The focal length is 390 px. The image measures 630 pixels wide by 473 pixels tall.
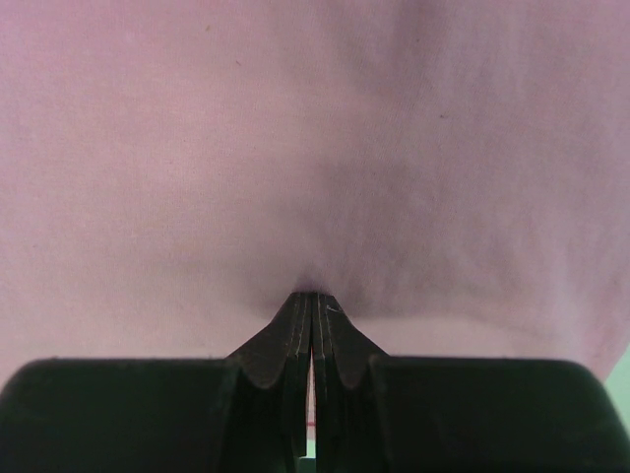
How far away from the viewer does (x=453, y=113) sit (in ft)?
0.347

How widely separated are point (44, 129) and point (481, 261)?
14.1 cm

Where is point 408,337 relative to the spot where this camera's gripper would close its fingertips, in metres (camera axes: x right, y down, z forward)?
(0.040, 0.022, 0.004)

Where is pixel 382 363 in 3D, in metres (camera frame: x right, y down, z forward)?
(0.006, 0.011, 0.032)

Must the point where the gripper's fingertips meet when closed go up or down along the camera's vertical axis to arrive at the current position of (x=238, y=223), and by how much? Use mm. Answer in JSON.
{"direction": "up", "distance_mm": 23}

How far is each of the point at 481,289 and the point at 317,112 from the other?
8.7cm

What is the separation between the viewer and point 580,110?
4.16 inches

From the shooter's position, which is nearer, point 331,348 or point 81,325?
point 331,348

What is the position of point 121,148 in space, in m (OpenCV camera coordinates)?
(-0.055, -0.025, 0.110)

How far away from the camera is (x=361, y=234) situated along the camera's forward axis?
127mm

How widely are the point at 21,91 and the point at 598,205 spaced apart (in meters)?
0.171

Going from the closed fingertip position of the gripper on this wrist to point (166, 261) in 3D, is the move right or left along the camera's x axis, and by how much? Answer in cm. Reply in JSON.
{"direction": "left", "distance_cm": 4.7}

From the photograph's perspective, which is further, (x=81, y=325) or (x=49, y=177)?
(x=81, y=325)

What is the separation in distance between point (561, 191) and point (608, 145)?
1.7 cm

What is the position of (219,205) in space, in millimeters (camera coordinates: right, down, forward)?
(-29, -9, 121)

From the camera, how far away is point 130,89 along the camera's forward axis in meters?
0.101

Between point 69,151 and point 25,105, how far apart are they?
15mm

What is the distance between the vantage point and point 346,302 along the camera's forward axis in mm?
142

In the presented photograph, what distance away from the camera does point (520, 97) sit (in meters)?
0.104

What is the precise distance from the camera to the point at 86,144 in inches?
4.31

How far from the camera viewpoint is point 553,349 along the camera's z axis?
0.511 feet

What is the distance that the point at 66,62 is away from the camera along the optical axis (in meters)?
0.097

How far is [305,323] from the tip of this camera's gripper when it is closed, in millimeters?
46

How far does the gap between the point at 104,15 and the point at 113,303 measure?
9.6 centimetres

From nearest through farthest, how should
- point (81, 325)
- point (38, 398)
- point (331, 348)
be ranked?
point (38, 398)
point (331, 348)
point (81, 325)

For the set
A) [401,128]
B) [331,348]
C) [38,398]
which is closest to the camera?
[38,398]

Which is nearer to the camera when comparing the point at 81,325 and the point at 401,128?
the point at 401,128
